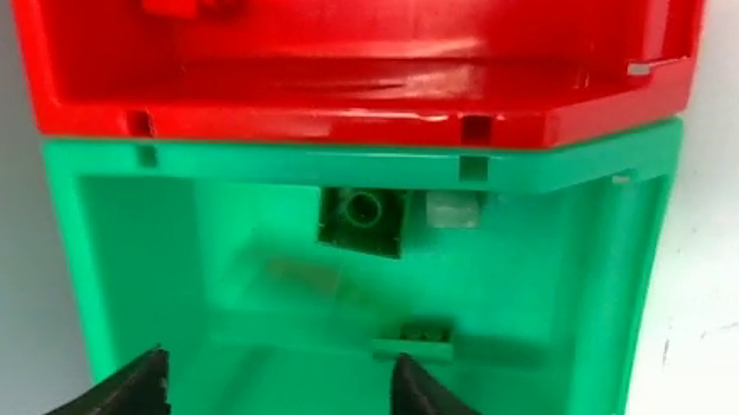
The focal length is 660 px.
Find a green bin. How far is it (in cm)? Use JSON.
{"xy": [103, 265], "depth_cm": 21.3}
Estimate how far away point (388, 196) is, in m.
0.23
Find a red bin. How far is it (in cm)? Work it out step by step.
Pixel: (70, 63)
Edges: (16, 12), (701, 12)
Span in the image = 701 - 16 = 685 px
Real span ~ 18.0 cm
Distance from the camera = focal length * real span / span in the image = 660 * 18.0 / 685 = 17.3 cm
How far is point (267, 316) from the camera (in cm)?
28.9
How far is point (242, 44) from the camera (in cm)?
23.6
